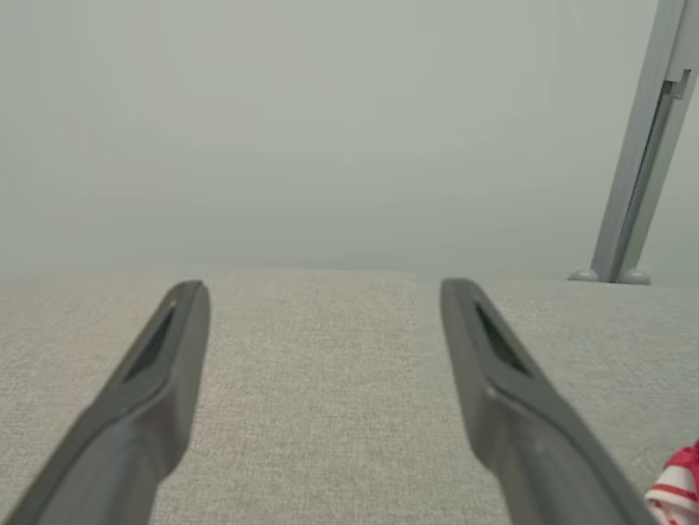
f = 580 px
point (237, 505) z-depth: 0.258 metres
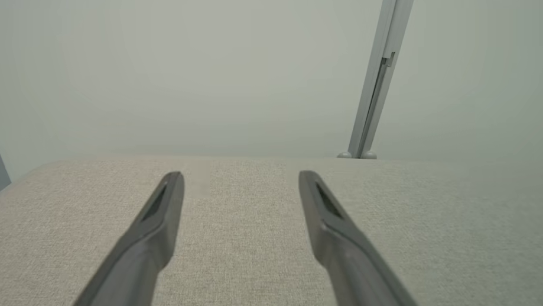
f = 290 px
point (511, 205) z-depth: 0.394 metres
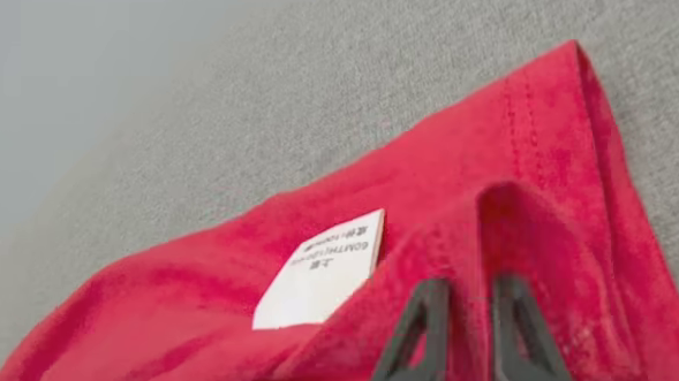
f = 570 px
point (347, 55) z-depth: 0.244 metres
